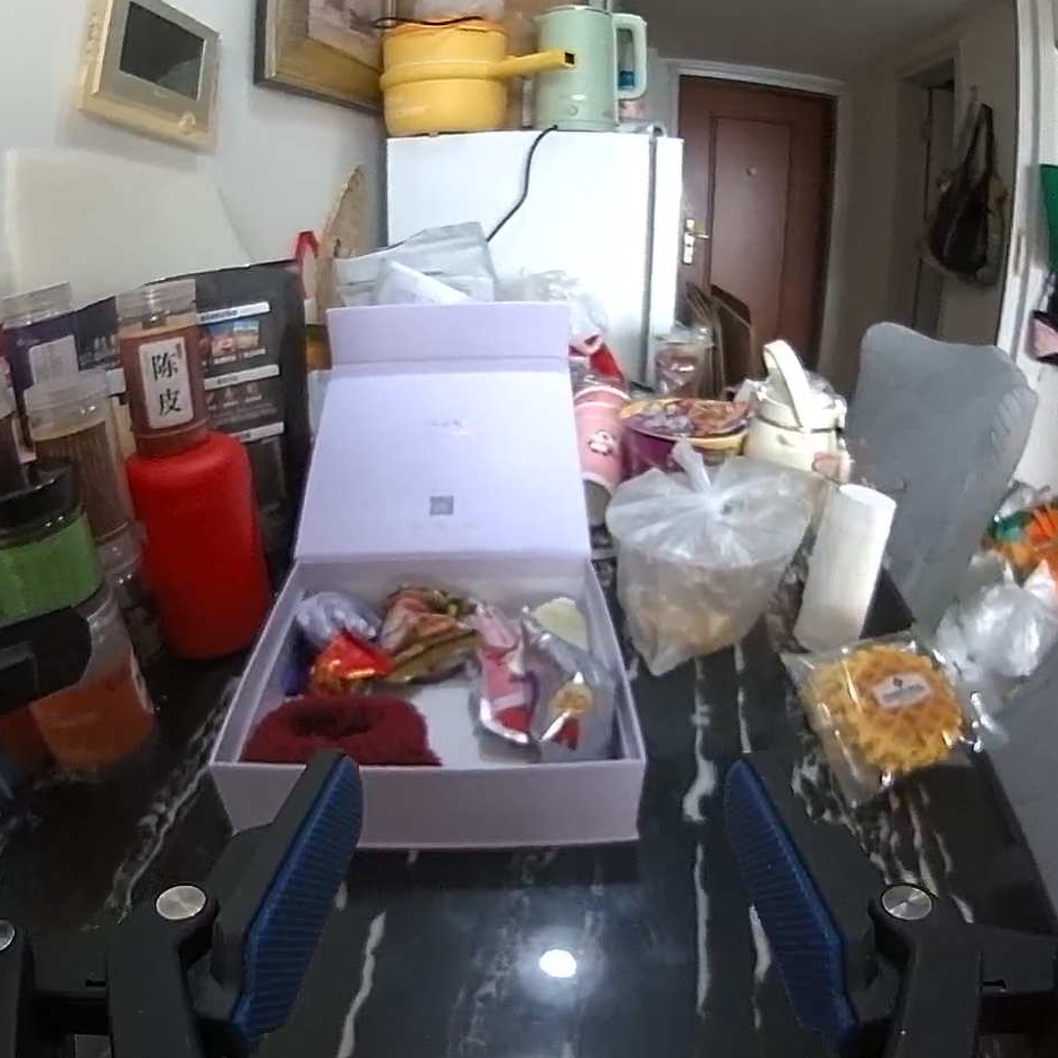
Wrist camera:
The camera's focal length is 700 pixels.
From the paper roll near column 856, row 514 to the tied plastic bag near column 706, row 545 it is 11.1 centimetres.
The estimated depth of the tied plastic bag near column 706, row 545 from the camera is 46.7 centimetres.
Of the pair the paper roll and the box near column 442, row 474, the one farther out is the box.
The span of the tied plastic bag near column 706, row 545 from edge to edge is 11.8 centimetres.
